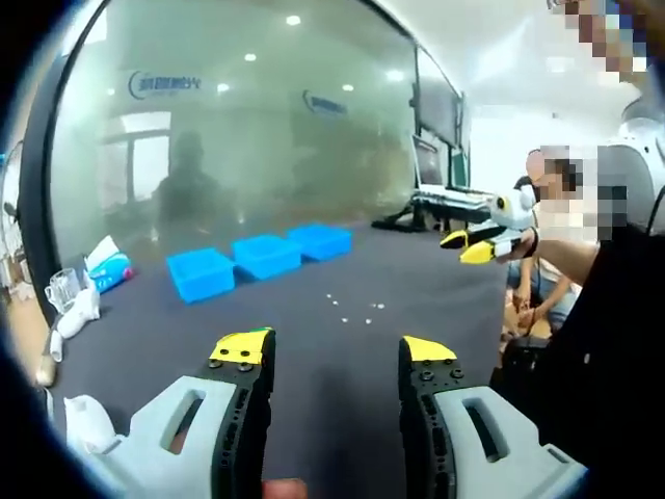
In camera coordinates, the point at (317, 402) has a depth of 6.5 inches.
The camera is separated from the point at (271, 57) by 22.2 inches.
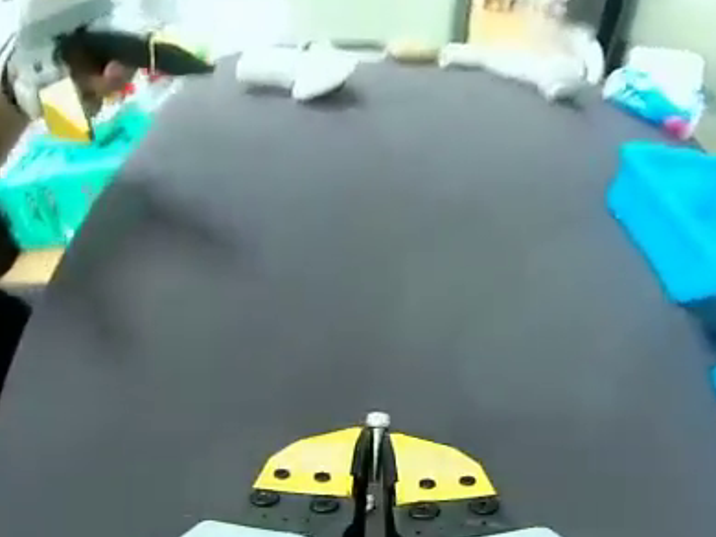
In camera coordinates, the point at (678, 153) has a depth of 9.1 inches.
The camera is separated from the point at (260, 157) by 11.3 inches.
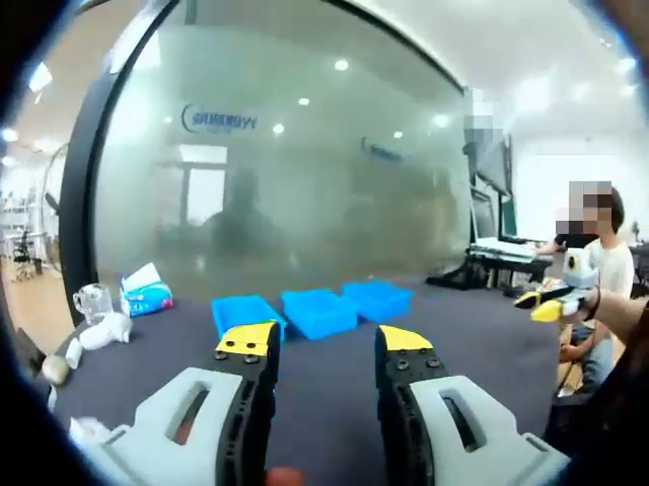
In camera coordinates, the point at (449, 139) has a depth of 45.1 inches.
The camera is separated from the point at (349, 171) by 29.6 inches.
